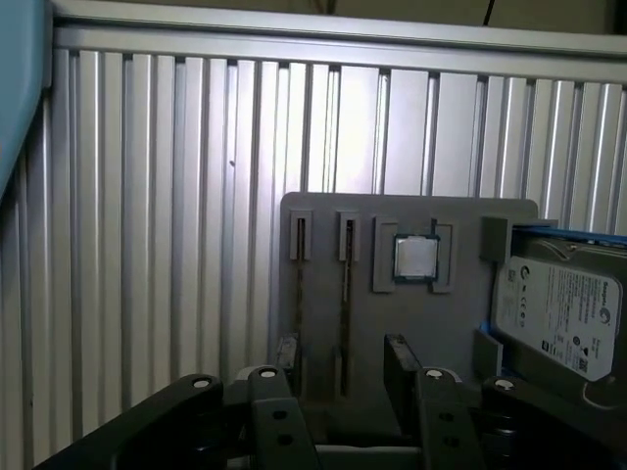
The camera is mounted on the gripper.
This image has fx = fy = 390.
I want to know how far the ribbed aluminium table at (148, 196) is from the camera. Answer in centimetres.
30.3 cm
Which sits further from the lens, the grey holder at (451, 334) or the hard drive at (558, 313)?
the grey holder
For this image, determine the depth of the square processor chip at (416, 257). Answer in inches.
11.7 in
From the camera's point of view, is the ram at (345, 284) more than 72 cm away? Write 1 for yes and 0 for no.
0
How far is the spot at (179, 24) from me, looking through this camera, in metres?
0.290 m
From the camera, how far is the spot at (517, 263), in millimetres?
275 mm
